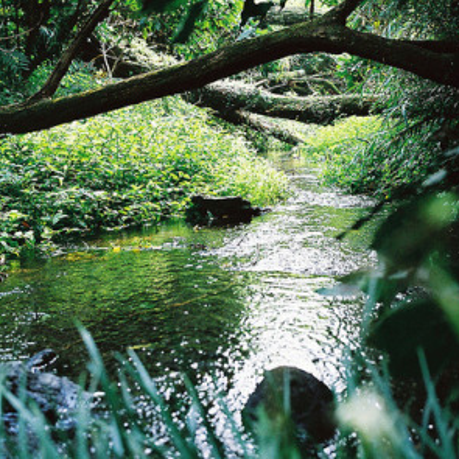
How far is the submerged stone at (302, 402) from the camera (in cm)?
168.9
